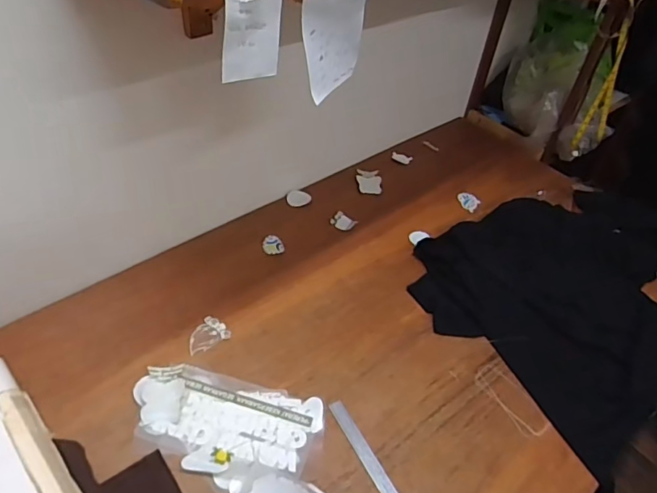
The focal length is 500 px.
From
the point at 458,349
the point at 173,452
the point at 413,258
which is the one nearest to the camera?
the point at 173,452

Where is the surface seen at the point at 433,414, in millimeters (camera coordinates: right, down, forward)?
(191, 305, 928)

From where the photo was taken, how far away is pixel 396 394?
95.0cm

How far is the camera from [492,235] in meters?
1.166

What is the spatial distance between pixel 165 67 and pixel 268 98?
28.2 cm

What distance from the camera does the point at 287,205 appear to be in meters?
1.293

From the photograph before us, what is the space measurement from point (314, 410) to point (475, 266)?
0.489m

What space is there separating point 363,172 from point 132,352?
0.777 metres

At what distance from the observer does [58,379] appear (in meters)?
0.896

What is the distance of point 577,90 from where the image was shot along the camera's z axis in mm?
1448

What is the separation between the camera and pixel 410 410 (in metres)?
0.928

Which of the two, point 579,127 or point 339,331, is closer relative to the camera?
point 339,331

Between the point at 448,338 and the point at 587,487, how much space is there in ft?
1.138

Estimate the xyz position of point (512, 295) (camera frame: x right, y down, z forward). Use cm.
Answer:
(39.2, 10.4, 106.4)

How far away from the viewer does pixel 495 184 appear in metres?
1.461

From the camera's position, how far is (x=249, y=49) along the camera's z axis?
58.6 cm

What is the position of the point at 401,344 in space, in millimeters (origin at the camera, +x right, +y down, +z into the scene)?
(150, 199, 1028)

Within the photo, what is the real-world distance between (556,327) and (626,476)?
41.53 inches

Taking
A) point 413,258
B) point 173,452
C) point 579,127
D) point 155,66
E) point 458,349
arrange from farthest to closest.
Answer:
point 579,127 → point 413,258 → point 458,349 → point 155,66 → point 173,452

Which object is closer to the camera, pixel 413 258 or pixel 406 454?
pixel 406 454

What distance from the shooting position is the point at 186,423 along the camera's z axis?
861mm

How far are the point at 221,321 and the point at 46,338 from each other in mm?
324

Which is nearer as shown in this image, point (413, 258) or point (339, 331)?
point (339, 331)
